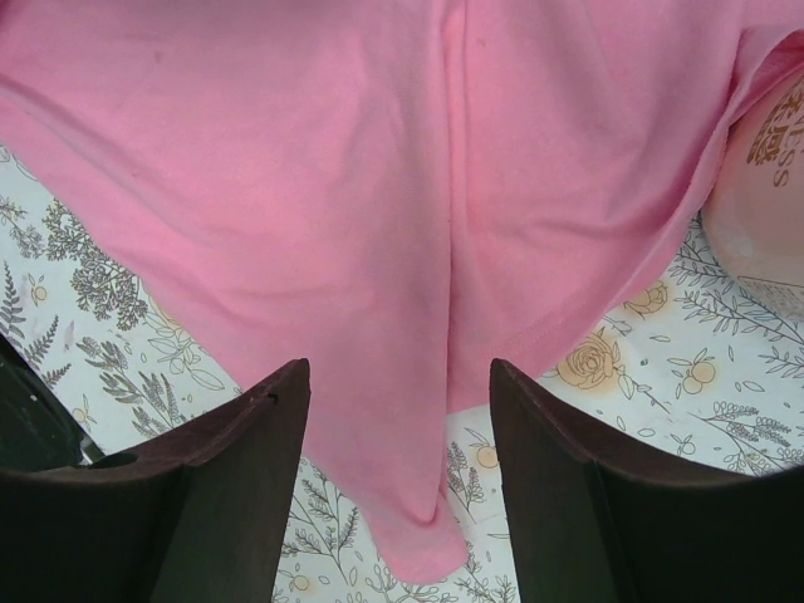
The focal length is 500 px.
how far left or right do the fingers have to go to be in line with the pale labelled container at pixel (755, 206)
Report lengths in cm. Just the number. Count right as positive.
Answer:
12.2
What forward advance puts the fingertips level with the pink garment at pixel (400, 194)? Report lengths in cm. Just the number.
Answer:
10.3
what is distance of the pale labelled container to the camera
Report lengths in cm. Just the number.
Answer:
16.7
